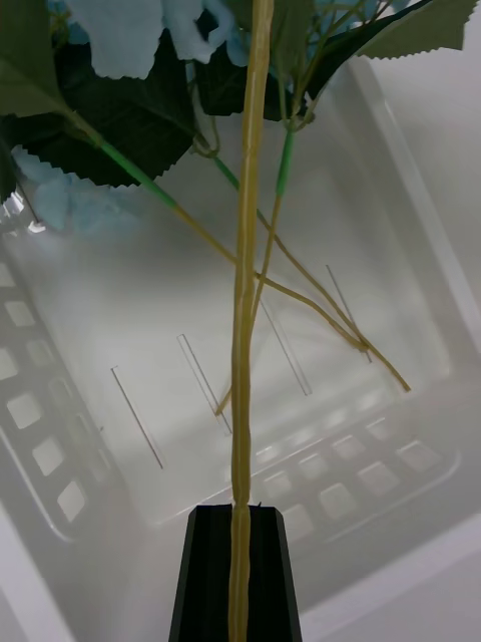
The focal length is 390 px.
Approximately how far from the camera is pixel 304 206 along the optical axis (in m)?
0.265

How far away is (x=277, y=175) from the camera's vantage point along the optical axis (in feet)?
0.862

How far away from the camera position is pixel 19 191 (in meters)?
0.249

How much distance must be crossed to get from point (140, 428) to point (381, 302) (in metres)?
0.183

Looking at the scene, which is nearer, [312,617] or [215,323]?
[312,617]

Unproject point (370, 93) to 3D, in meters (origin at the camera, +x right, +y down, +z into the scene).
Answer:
(0.084, -0.145, 0.247)

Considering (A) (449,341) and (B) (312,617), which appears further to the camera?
(A) (449,341)

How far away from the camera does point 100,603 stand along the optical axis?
0.177 metres

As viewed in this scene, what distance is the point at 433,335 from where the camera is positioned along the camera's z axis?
0.271 metres

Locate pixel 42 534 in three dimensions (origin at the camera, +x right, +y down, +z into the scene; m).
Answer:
(-0.083, 0.090, 0.164)

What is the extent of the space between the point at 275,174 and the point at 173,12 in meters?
0.131

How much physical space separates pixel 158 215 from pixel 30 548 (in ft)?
0.628

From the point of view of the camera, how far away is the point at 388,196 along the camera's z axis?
10.61 inches

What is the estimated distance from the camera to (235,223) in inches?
10.24

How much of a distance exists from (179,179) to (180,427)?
164mm

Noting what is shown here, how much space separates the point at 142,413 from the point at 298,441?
105 mm

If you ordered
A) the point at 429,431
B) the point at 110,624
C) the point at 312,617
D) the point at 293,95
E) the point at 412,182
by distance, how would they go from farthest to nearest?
the point at 412,182, the point at 429,431, the point at 293,95, the point at 110,624, the point at 312,617

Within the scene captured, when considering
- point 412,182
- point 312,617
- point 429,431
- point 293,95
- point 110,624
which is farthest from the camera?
point 412,182

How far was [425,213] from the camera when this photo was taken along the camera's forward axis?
0.252 meters

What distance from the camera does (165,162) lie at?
8.02 inches

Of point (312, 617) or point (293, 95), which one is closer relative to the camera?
point (312, 617)

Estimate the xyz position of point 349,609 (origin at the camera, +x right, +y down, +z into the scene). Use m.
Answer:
(0.044, 0.115, 0.154)

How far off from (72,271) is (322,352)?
0.172 meters
